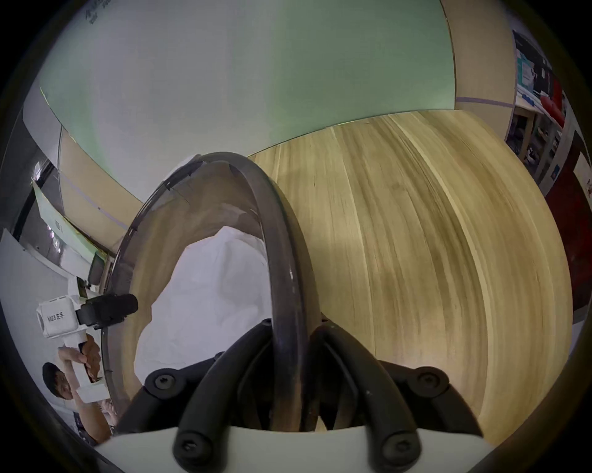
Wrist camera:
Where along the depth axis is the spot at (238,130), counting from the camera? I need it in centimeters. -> 37.0
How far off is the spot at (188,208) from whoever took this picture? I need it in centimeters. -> 23.0
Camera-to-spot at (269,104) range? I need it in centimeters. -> 31.7
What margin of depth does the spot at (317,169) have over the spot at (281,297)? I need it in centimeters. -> 23.1
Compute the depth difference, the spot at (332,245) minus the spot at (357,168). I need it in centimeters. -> -4.3
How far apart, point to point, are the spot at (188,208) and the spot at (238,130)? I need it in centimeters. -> 26.4
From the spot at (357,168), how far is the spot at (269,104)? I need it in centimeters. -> 25.0
